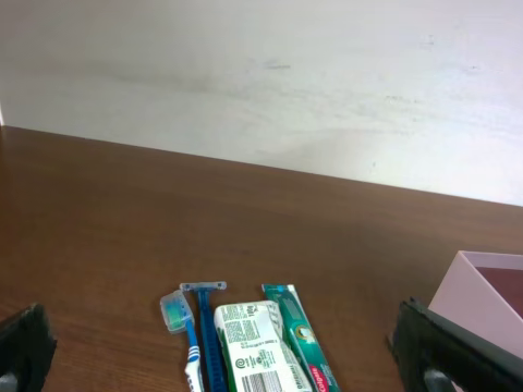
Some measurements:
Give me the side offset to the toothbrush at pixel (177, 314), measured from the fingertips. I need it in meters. Left 0.04 metres.
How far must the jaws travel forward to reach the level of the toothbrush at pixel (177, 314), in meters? 0.16 metres.
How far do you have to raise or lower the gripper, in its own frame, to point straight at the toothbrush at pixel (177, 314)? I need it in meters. Down 0.15 metres.
